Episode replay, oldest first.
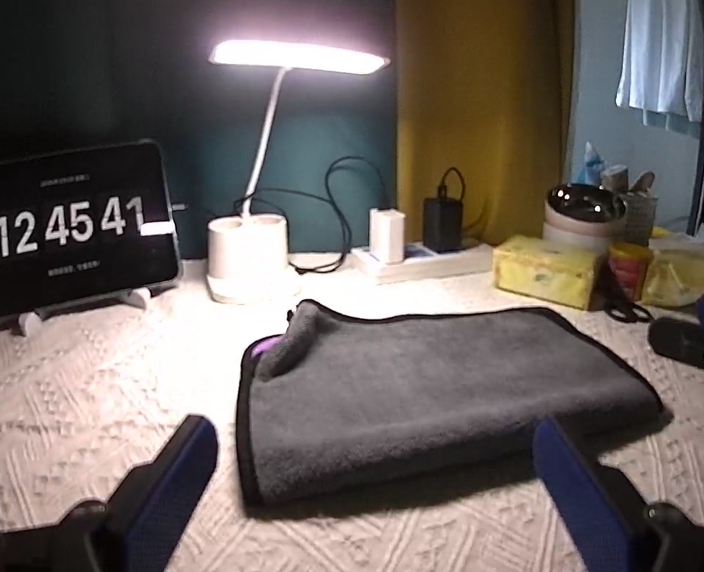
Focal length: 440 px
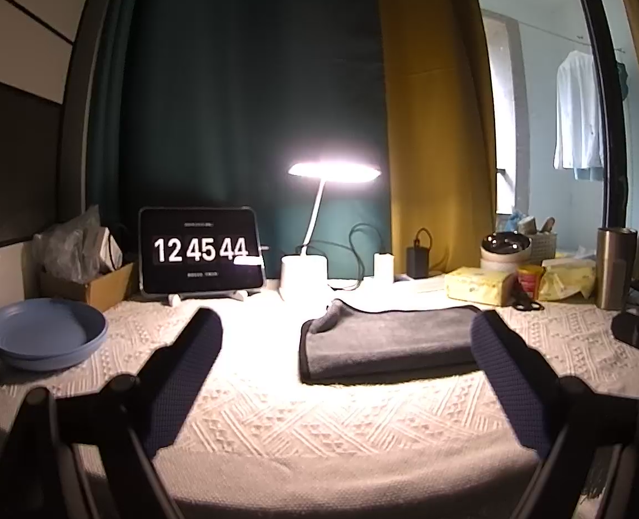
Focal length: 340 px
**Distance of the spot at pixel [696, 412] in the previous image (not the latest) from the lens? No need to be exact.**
263 mm

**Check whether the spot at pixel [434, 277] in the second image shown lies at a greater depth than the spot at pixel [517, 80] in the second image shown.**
no

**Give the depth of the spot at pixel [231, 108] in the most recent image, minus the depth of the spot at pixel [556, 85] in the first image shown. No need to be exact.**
122 mm

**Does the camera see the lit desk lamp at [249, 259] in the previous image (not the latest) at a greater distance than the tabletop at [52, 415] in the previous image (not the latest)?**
yes

